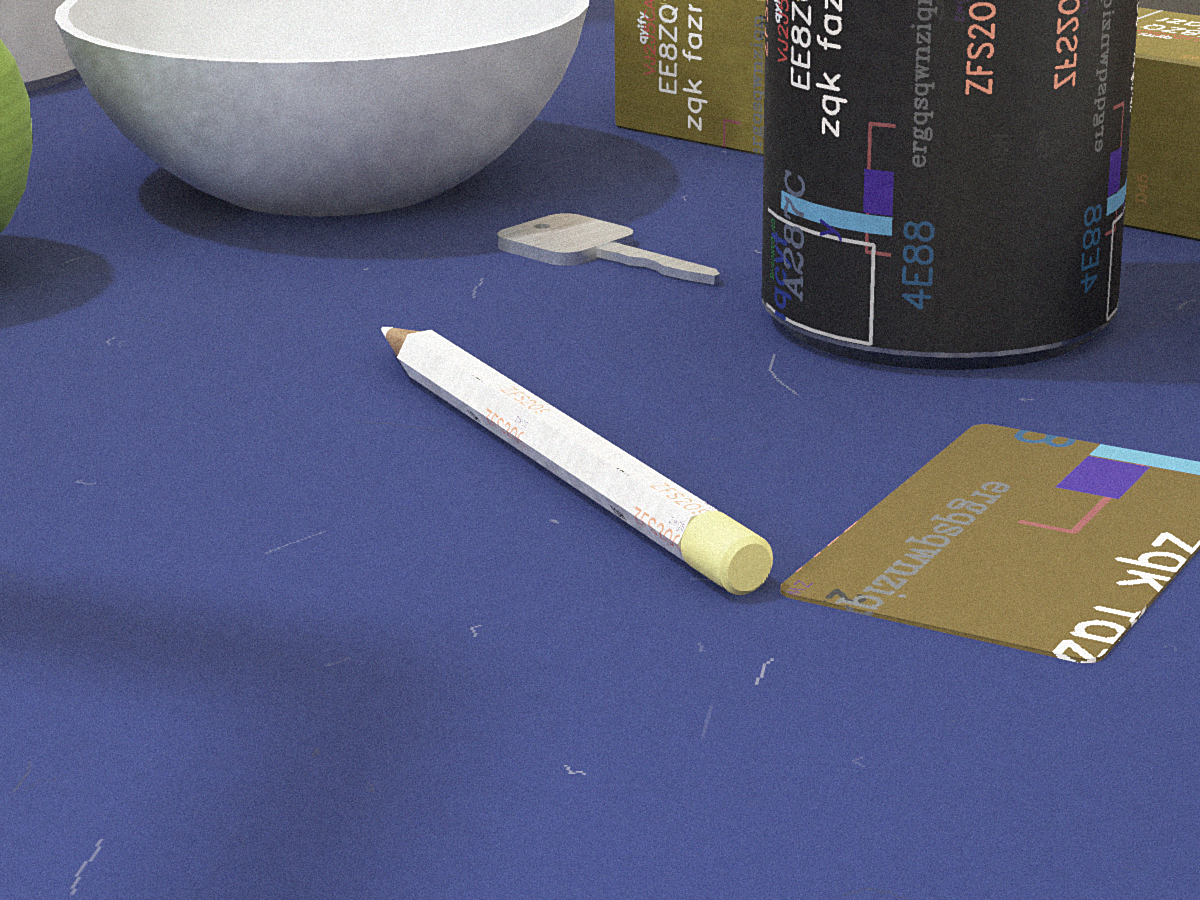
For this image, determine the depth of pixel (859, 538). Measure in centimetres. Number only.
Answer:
42.9
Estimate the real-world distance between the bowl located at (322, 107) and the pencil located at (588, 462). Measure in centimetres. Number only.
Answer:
16.2
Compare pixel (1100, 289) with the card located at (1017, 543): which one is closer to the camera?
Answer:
card located at (1017, 543)
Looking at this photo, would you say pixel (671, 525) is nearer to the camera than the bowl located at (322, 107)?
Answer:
yes
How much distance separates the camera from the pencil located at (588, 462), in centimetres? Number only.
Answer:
44.3
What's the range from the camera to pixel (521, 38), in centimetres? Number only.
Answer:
58.5
